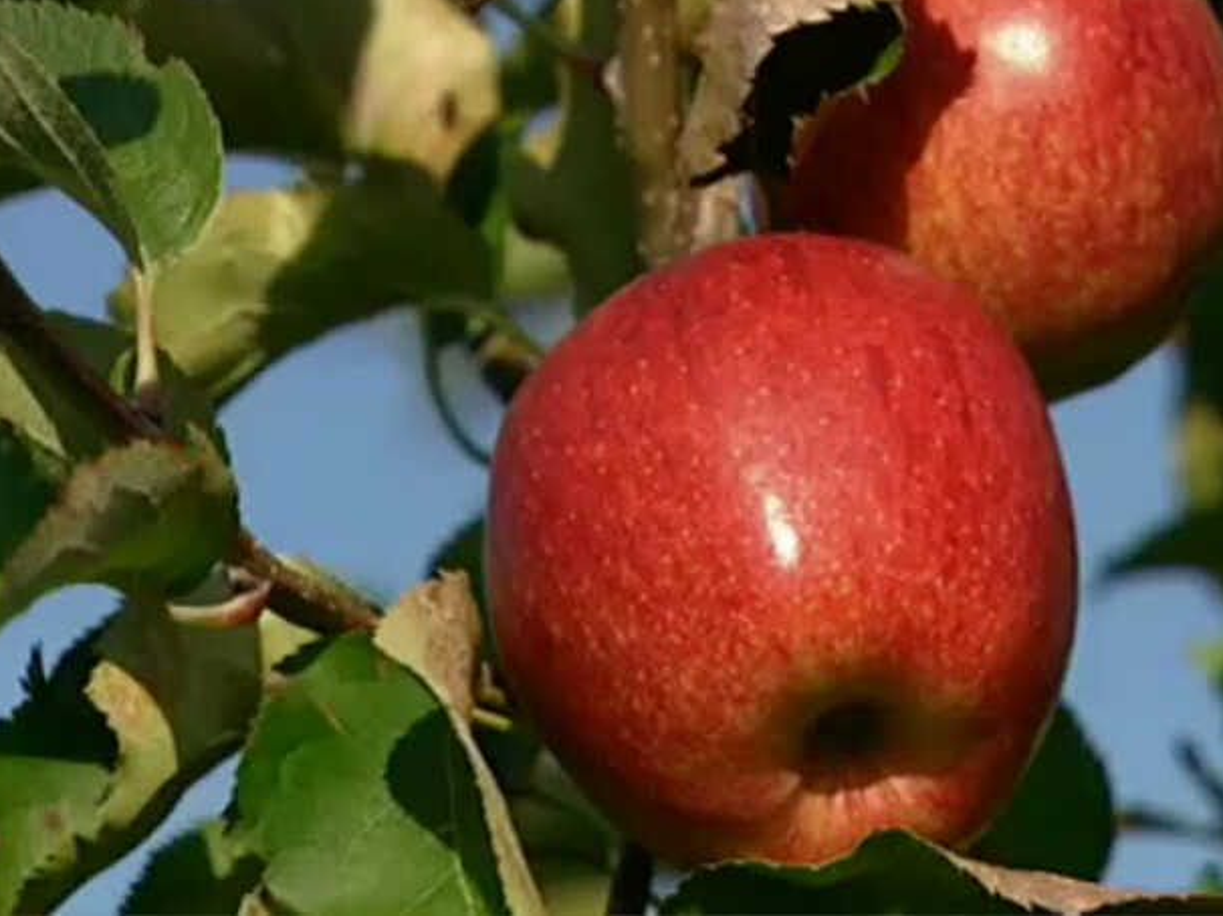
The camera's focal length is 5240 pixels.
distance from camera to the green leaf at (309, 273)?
Close to 73.3 cm.
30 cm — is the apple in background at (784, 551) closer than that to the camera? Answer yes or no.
No.
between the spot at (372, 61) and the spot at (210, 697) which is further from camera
The spot at (372, 61) is further.
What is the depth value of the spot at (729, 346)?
The camera is 64.9 cm from the spot at (729, 346).
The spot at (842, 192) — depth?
It's roughly 69.9 cm from the lens.
